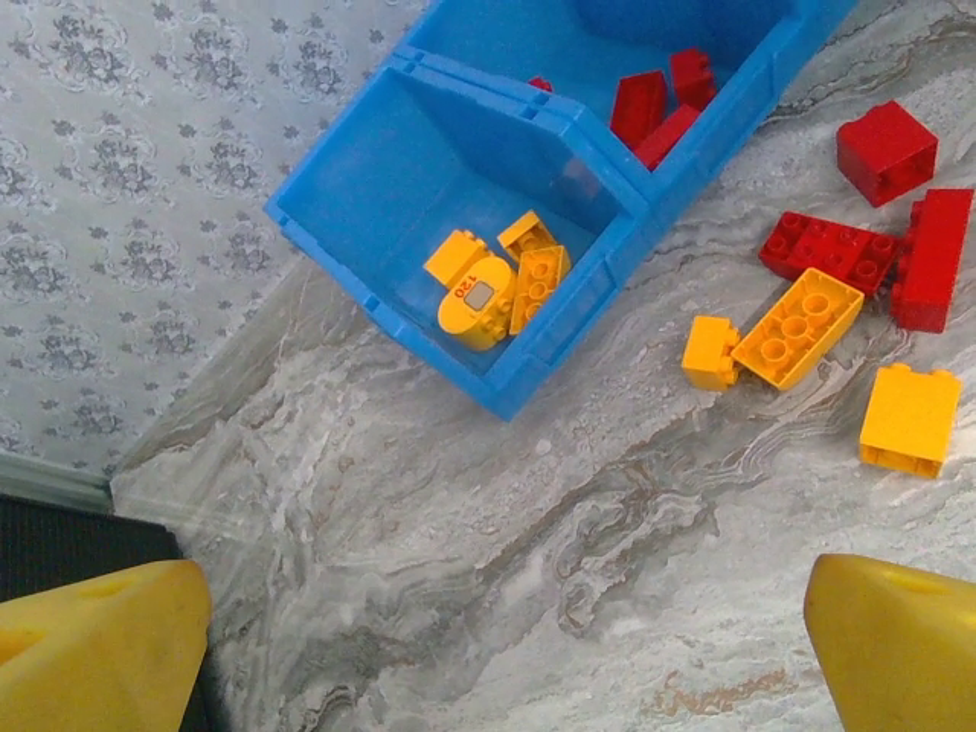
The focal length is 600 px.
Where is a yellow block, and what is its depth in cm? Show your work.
Location: (911, 421)
Edge pixels: (897, 468), (920, 373)
Apparent span = sqrt((920 - 897)**2 + (468 - 373)**2) = 98 px
Actual span ~ 4.6 cm
Depth = focal length * actual span / apparent span = 600 * 4.6 / 98 = 28.2 cm
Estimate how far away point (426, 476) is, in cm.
41.7
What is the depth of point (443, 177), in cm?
51.3
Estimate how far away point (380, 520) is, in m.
0.421
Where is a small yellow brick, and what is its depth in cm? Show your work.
Location: (711, 351)
Edge pixels: (708, 389), (711, 318)
Apparent span = sqrt((711 - 708)**2 + (389 - 318)**2) = 71 px
Actual span ~ 4.0 cm
Depth = focal length * actual span / apparent span = 600 * 4.0 / 71 = 33.8 cm
